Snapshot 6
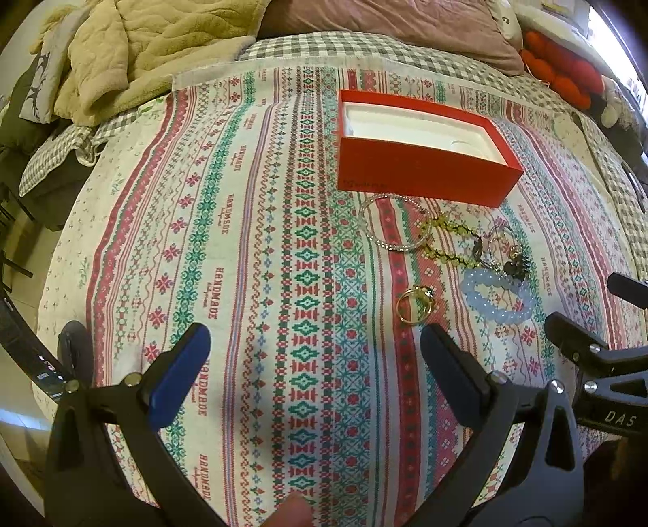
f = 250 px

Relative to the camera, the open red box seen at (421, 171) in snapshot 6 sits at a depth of 185 mm.
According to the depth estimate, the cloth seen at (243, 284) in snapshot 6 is 177 mm from the camera.
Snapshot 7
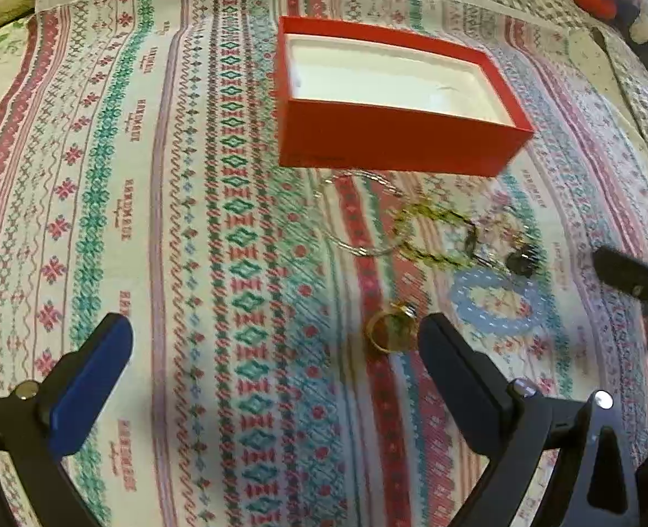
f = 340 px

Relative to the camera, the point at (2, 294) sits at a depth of 143 mm.
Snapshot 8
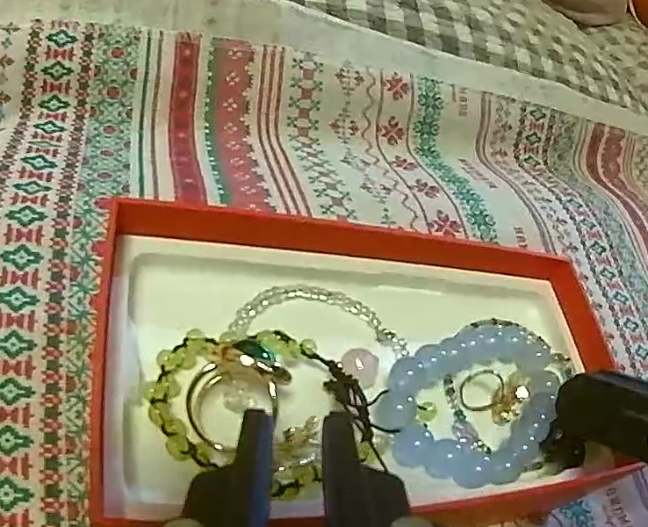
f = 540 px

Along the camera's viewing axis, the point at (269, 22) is 284 mm out.
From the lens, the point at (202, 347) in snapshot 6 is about 95 mm away.
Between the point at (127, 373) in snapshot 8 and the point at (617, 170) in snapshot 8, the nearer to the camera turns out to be the point at (127, 373) in snapshot 8.
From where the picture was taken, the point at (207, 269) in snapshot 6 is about 183 mm away.
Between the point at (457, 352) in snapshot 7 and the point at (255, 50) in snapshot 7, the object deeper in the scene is the point at (255, 50) in snapshot 7.
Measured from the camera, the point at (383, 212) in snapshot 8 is 261 mm away.
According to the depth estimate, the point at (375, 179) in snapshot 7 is 217 mm from the camera.
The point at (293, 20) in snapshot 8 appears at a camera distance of 291 mm.
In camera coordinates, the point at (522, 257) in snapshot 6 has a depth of 177 mm.
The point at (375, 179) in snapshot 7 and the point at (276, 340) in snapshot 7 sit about 120 mm from each other.
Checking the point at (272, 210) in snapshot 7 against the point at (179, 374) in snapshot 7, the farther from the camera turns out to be the point at (272, 210) in snapshot 7.
